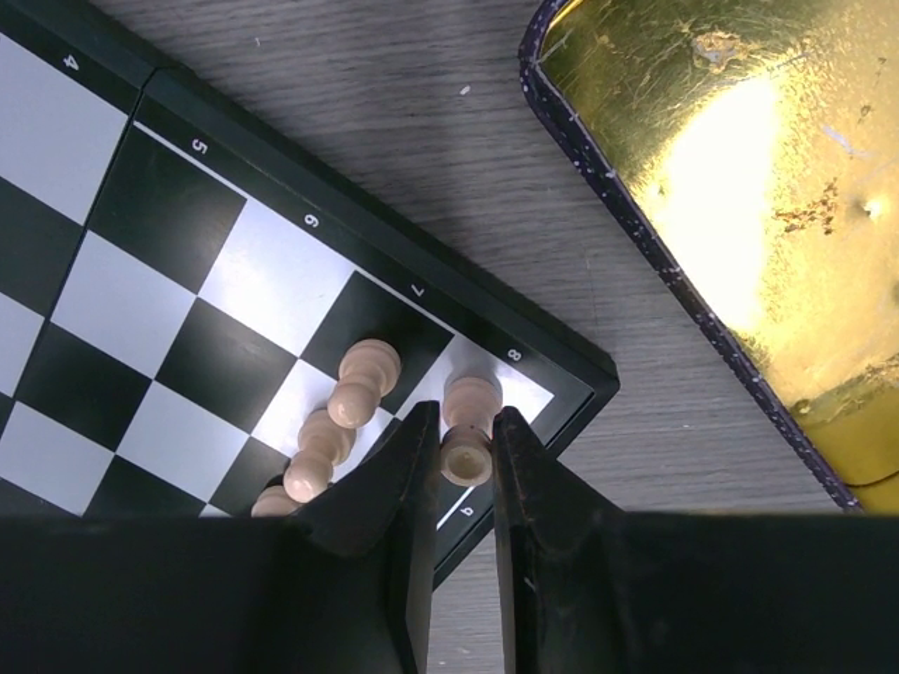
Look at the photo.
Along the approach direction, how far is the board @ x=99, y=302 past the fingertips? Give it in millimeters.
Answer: Around 33 mm forward.
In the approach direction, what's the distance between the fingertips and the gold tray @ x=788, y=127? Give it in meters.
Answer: About 0.055 m along the axis.
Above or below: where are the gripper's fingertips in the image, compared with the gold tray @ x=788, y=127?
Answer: In the image, the gripper's fingertips are below the gold tray @ x=788, y=127.
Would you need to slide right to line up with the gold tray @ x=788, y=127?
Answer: yes
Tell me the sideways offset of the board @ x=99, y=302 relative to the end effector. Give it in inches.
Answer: About 3.9 in left, I think.
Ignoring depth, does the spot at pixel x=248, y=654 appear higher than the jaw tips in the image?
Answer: No.
